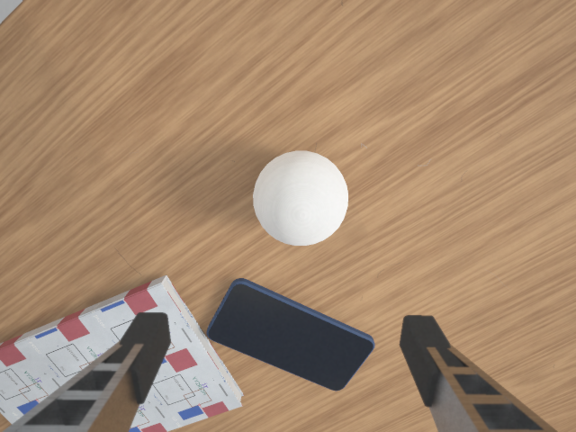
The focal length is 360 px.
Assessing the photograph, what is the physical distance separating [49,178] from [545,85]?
380mm

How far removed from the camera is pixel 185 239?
0.986ft

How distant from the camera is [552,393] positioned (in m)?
0.361

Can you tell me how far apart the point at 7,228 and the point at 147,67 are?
182mm

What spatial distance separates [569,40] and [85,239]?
1.296 feet

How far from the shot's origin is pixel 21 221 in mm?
295

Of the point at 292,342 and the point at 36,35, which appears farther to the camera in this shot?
the point at 292,342

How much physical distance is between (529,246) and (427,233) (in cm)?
8.9

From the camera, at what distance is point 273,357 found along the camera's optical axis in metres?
0.335

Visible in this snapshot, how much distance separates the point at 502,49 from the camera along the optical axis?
0.817 feet

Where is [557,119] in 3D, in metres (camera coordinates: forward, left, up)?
(0.266, -0.200, 0.072)

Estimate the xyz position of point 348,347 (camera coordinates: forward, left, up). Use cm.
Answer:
(33.1, -5.6, -12.2)

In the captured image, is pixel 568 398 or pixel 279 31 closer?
pixel 279 31

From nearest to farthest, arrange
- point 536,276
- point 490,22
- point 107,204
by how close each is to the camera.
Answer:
1. point 490,22
2. point 107,204
3. point 536,276

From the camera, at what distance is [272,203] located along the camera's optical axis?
22.6 centimetres

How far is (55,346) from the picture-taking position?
0.324 m

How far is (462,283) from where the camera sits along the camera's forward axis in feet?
1.036
